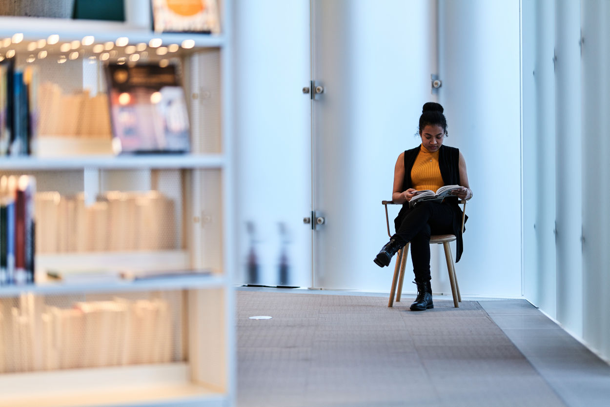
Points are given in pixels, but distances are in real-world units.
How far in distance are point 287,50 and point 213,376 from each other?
6.38 m

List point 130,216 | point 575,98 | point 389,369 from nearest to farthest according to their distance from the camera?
point 130,216 → point 389,369 → point 575,98

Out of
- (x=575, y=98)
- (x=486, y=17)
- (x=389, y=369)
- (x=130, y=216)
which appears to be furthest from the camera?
(x=486, y=17)

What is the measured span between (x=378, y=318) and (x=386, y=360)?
2.05 m

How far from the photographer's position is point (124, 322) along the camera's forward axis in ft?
16.3

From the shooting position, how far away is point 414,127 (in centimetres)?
1035

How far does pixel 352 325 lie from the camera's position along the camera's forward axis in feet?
25.9

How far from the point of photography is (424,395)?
16.9 feet

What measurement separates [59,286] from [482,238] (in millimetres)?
5987

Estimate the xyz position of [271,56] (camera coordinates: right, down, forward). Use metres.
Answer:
(-0.25, -1.07, 11.03)

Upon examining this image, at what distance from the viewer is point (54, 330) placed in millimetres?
4871

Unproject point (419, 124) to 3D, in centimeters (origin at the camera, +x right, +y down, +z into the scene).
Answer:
(70, -48, 921)

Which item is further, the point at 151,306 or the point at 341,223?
the point at 341,223

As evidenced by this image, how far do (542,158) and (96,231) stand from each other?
4627mm

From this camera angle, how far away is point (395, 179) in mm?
9219

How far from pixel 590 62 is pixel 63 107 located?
272 cm

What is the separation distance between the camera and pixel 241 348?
22.1 feet

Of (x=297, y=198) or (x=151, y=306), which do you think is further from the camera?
(x=297, y=198)

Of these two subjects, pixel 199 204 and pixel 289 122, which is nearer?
pixel 199 204

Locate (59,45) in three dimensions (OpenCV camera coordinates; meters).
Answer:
(-0.76, -0.49, 4.68)

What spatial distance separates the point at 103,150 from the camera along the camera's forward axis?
181 inches

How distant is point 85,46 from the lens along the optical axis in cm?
467

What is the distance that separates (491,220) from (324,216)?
1.39 metres
